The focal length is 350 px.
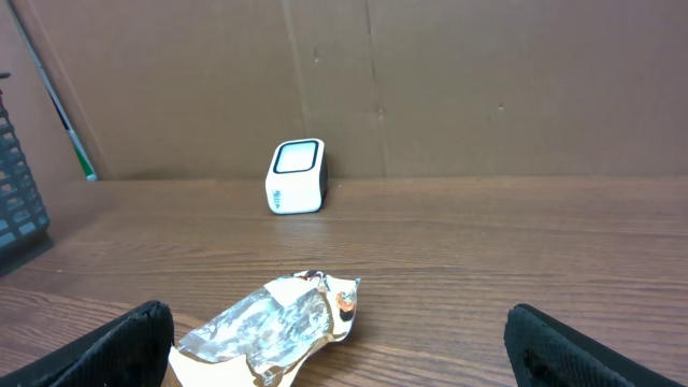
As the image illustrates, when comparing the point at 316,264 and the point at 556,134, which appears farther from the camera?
the point at 556,134

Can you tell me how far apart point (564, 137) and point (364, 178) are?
0.33 metres

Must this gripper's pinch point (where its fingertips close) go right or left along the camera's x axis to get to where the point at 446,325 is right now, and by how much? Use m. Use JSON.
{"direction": "right", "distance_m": 0.098}

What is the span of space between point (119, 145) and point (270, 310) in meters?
0.78

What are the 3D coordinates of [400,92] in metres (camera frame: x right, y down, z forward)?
(0.099, -0.165, 0.581)

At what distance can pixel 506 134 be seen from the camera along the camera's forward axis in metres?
0.55

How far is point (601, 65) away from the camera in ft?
1.55

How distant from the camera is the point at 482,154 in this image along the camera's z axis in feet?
1.90

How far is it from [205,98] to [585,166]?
702 millimetres

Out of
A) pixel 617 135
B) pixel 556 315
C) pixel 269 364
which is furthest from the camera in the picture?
pixel 617 135

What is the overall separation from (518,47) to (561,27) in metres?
0.06

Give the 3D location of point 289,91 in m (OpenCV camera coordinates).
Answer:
(-0.095, -0.186, 0.648)

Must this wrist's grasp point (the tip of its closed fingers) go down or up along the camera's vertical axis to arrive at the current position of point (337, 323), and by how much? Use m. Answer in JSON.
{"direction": "down", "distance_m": 0.075}

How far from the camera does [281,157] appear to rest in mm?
596

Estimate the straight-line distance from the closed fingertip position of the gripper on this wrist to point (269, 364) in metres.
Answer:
0.21

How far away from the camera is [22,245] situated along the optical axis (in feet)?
1.78

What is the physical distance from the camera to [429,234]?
458 mm

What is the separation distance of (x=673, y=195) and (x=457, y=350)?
40.0cm

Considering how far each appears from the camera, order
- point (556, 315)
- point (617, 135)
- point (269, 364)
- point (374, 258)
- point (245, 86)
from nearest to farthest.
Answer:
point (269, 364), point (556, 315), point (374, 258), point (617, 135), point (245, 86)

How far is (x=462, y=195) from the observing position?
54.4cm

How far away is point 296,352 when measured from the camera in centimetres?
27.7

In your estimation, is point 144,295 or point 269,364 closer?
point 269,364

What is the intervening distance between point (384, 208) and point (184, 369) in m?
0.35

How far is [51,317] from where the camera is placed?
1.370ft

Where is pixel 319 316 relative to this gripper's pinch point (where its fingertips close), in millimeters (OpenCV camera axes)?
(-18, 74, 209)

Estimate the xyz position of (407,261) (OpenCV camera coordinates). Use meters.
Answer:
(0.080, 0.083, 0.415)

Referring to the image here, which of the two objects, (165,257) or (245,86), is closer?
(165,257)
